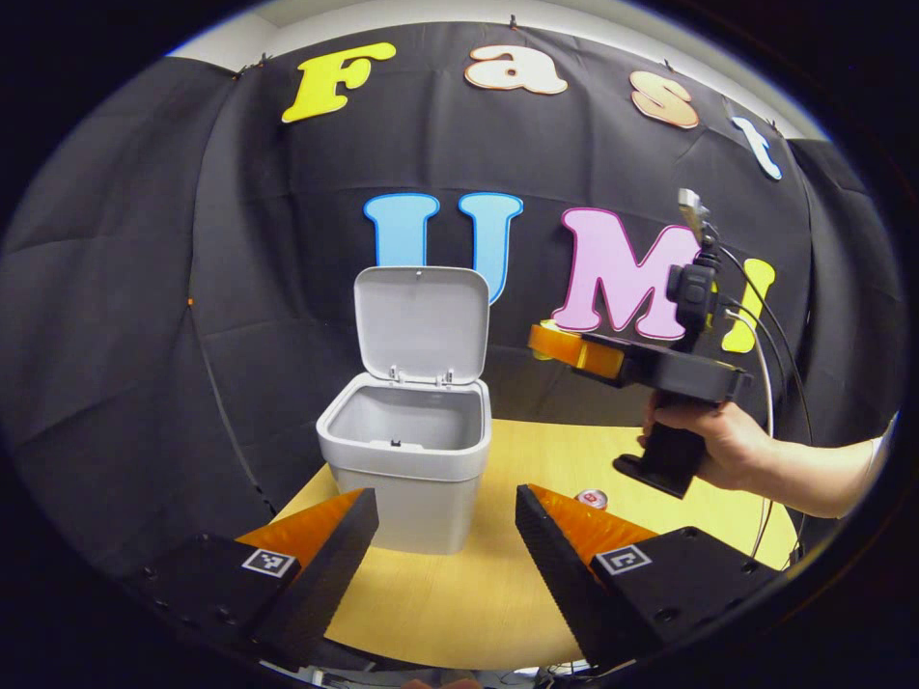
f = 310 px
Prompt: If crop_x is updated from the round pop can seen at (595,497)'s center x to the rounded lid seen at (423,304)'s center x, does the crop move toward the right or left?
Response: left

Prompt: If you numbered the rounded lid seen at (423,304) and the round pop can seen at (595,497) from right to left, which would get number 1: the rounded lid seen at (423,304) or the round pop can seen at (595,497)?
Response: the round pop can

